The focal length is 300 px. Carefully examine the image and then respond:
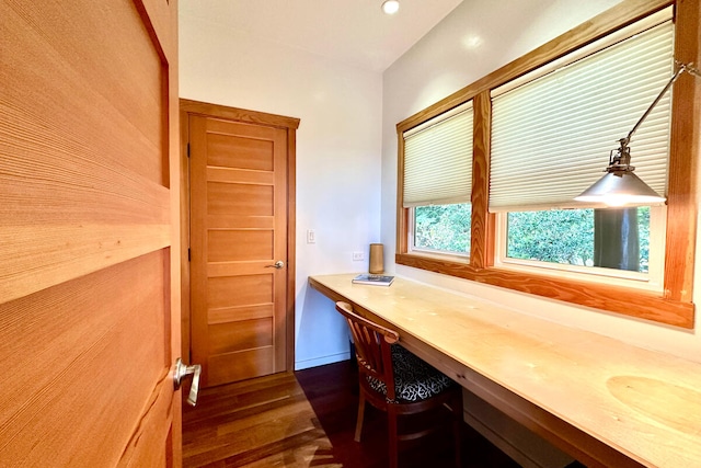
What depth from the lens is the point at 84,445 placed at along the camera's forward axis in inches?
12.9

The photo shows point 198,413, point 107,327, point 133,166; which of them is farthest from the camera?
point 198,413

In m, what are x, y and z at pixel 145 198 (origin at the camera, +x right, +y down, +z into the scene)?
(-0.36, -0.06, 0.52)

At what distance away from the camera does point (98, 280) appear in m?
0.37

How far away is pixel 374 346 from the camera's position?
138 centimetres

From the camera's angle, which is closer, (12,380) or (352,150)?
(12,380)

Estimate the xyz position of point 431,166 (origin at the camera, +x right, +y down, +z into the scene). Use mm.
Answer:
(602, -508, 2209)

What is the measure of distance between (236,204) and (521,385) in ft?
6.84

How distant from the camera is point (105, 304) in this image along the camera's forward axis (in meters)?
0.39

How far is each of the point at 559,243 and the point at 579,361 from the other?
67 cm

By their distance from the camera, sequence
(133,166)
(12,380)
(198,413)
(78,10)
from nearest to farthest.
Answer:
1. (12,380)
2. (78,10)
3. (133,166)
4. (198,413)

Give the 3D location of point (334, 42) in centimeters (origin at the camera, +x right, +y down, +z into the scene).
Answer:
(-12, -151, 232)

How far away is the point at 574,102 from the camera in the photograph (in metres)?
1.33

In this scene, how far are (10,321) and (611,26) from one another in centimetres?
186

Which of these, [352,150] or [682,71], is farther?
[352,150]

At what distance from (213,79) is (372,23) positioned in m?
1.23

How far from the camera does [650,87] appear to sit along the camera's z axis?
1103 mm

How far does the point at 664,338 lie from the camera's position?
1073mm

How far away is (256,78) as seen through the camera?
7.57ft

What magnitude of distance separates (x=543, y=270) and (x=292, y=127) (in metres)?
2.01

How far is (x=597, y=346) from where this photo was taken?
113 centimetres

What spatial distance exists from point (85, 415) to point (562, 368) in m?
1.21
